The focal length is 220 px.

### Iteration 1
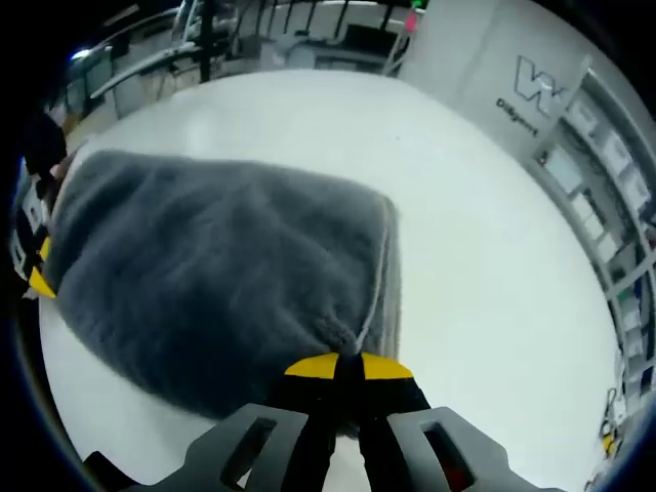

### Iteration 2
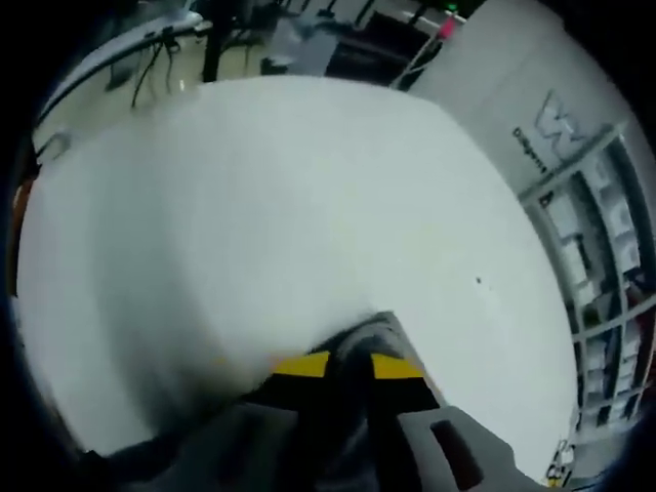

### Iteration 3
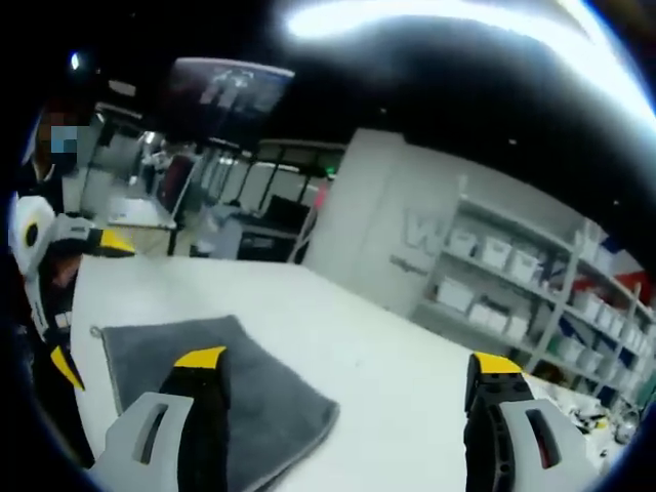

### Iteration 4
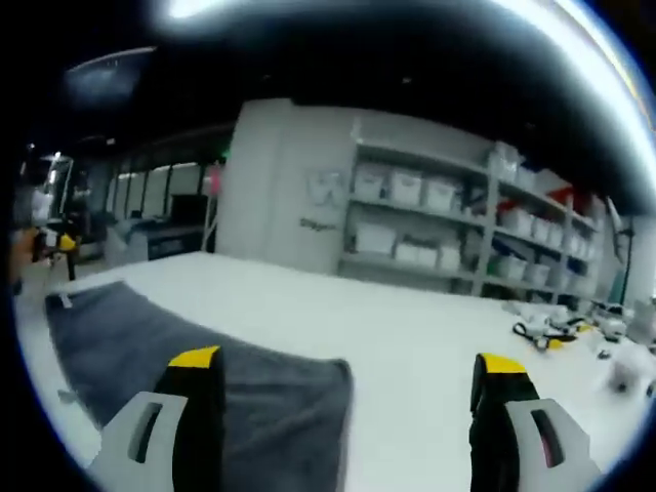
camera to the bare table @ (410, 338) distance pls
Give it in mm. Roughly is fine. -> 487 millimeters.
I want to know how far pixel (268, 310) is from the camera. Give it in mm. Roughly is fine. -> 534 millimeters.
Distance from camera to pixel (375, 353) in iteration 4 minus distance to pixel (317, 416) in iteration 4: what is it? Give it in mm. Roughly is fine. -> 186 millimeters.
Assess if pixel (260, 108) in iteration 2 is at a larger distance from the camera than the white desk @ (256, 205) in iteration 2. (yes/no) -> Yes.
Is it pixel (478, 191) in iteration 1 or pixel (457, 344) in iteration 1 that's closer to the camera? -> Pixel (457, 344) in iteration 1.
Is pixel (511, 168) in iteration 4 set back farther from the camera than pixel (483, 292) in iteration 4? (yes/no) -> No.
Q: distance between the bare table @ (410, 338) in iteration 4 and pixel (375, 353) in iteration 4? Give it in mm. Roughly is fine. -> 122 millimeters.
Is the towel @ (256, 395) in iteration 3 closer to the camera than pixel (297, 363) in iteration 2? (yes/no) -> No.
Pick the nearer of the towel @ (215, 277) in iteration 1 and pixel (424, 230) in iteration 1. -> The towel @ (215, 277) in iteration 1.
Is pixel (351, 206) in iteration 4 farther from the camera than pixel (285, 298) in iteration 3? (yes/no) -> Yes.
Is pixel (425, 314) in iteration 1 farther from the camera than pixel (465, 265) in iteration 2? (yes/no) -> No.
